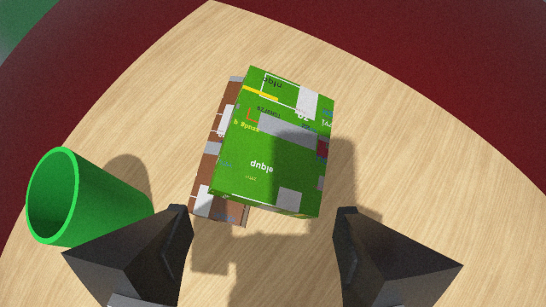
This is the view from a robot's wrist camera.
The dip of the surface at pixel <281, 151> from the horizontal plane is 26 deg.
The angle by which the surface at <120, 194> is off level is 88 deg.
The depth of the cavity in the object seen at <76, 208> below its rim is 8.3cm.
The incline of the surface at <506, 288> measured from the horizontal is 0 deg.
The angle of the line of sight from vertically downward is 23 deg.
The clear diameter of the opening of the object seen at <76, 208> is 5.4cm.
